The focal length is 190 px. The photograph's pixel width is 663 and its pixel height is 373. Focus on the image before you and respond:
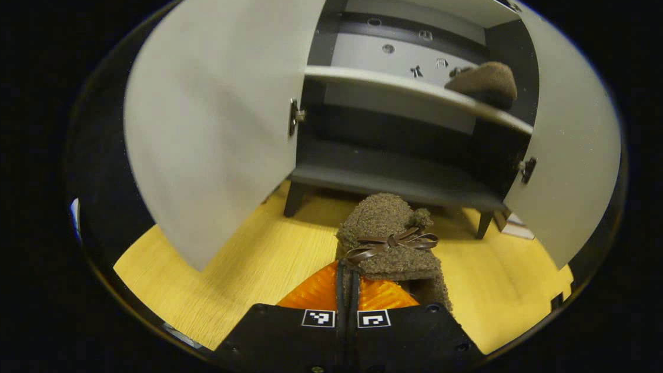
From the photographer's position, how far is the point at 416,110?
43.6cm

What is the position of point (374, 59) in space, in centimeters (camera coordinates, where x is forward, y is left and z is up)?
(43.1, -11.9, 43.2)

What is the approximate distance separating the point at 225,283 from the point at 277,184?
19.0 centimetres

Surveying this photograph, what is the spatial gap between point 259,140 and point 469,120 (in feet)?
1.833

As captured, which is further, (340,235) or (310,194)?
(310,194)

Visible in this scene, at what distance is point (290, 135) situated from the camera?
0.263m

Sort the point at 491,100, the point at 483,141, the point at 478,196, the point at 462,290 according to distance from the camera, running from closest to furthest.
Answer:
the point at 491,100
the point at 462,290
the point at 478,196
the point at 483,141

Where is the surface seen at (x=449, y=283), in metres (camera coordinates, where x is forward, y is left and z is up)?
(0.230, -0.191, -0.190)

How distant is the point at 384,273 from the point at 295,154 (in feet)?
0.830

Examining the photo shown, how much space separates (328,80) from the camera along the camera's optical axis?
0.864 ft

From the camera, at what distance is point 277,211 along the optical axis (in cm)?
37.6

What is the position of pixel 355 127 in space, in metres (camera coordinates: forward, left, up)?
(0.491, -0.064, 0.184)

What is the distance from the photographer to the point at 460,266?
25.9cm

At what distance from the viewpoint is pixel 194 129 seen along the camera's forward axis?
0.101 metres

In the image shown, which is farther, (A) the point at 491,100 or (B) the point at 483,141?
(B) the point at 483,141

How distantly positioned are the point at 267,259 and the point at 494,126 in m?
0.609

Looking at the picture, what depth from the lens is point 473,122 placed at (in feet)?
1.351

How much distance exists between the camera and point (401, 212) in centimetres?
16.3

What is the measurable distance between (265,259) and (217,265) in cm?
8.5

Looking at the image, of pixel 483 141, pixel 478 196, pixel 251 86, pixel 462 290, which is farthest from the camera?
pixel 483 141

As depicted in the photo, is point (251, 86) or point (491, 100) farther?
point (491, 100)

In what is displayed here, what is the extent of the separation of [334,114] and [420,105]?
24.3 cm

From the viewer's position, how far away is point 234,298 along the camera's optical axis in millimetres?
191
